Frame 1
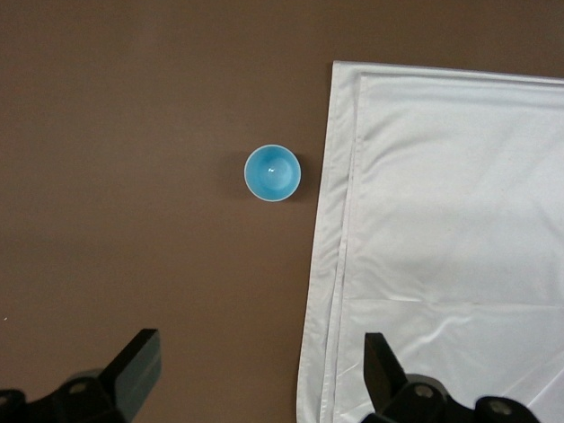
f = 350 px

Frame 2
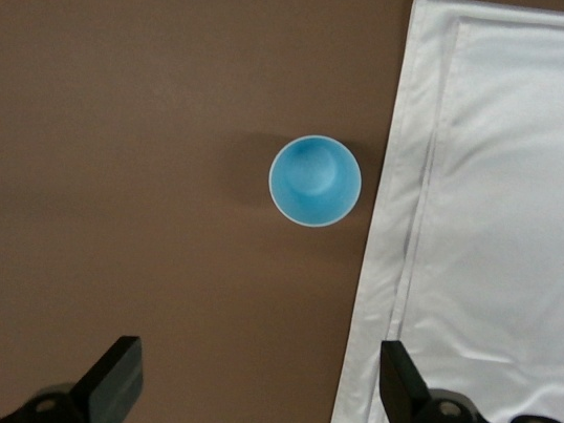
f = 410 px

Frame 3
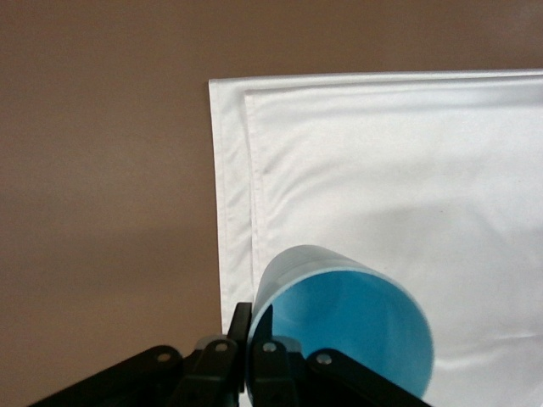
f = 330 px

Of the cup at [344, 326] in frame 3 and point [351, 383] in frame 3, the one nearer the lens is point [351, 383] in frame 3.
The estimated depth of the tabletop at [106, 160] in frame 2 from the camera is 42.3 centimetres.
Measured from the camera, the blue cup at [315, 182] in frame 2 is 42.0 centimetres away.
